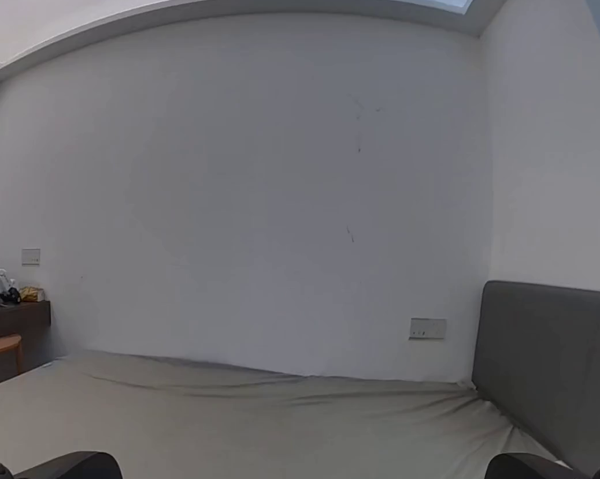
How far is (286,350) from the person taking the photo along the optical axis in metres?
1.388

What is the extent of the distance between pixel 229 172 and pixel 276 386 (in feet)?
3.123

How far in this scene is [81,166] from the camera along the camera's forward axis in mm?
1540

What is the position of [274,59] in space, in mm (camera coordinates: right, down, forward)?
(-126, -900, 1499)

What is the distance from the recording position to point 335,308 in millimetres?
1387

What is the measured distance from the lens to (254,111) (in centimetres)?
148.4

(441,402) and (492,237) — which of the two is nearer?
(441,402)

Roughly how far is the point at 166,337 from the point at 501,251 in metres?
1.587

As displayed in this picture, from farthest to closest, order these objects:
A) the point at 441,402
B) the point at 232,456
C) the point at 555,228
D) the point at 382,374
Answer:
the point at 382,374 → the point at 441,402 → the point at 555,228 → the point at 232,456

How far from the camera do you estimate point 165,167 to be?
1497 millimetres

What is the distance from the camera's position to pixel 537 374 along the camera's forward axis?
82.2 centimetres

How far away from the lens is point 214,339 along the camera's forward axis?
1.414 meters

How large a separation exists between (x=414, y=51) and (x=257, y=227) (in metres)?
1.181

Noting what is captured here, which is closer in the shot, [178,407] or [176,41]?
[178,407]

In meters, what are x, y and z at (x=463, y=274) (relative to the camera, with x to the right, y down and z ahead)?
(0.733, 0.135, 1.357)

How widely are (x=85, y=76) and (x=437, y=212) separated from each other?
2095 mm

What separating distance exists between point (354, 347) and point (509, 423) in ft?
2.378

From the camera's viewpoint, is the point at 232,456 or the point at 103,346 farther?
the point at 103,346

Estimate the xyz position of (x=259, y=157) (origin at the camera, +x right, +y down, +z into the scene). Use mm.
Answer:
(-182, -373, 1463)

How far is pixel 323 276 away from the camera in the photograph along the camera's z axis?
1401 mm

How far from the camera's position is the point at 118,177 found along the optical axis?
4.968ft

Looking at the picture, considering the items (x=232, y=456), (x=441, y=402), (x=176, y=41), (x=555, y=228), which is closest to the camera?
(x=232, y=456)

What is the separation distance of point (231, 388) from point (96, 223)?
3.600 ft
